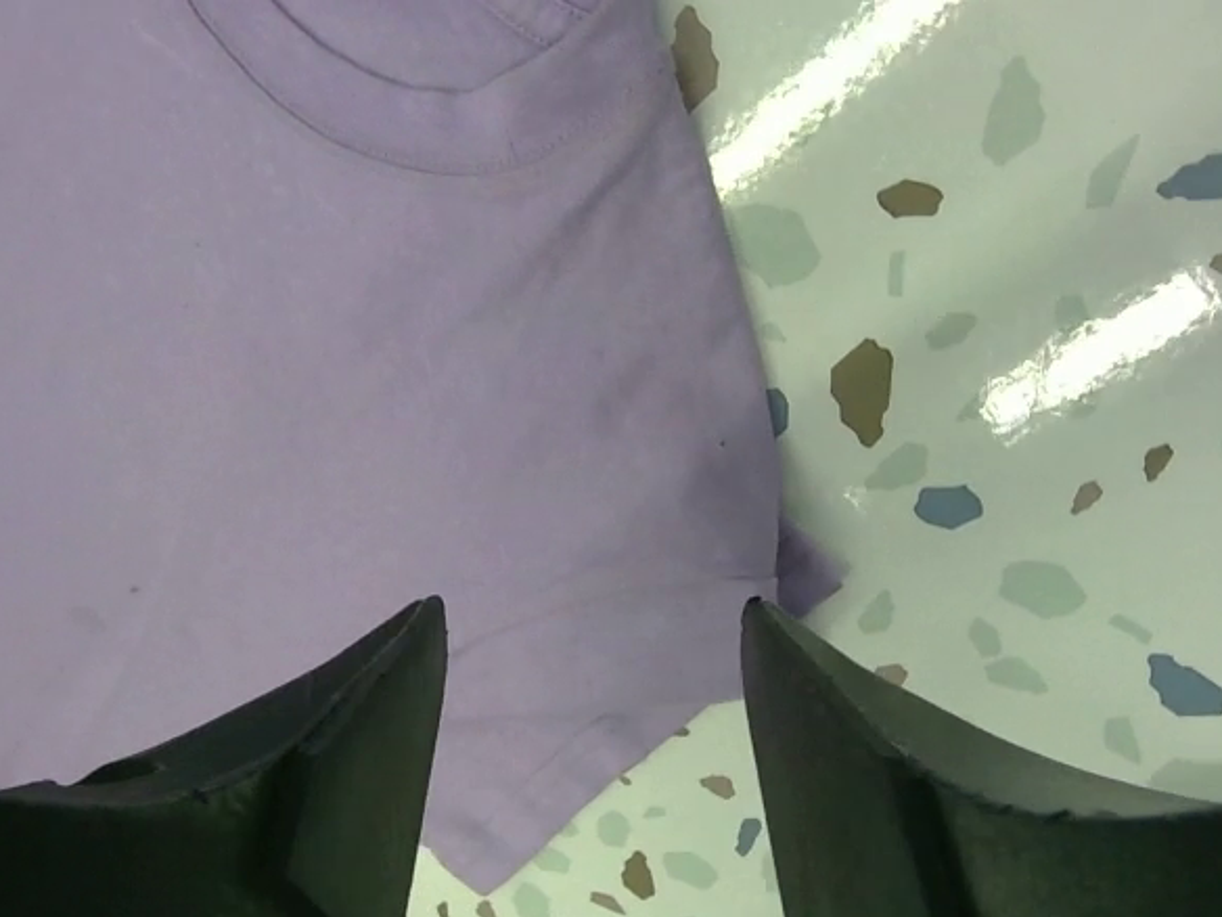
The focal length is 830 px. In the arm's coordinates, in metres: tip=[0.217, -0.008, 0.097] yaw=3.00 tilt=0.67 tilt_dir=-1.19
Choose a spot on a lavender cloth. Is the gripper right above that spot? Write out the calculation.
Lavender cloth: at (327, 312)
Spot straight below the gripper: (712, 488)
Gap right in the picture ~ -0.121 m
Gap up in the picture ~ 0.044 m
Picture right, in the arm's axes = (cos(yaw), sin(yaw)) = (cos(3.00), sin(3.00)) = (-0.990, 0.141)
Picture up, in the arm's axes = (-sin(yaw), cos(yaw)) = (-0.141, -0.990)
Move = gap right * picture right + gap up * picture up = -0.121 * (-0.990, 0.141) + 0.044 * (-0.141, -0.990) = (0.114, -0.061) m
Target = tip + move = (0.217, -0.008) + (0.114, -0.061) = (0.331, -0.069) m
Distance to move = sqrt(0.114**2 + (-0.061)**2) = 0.129 m
Lined up (within 0.02 m)? 0.129 >= 0.02, so no
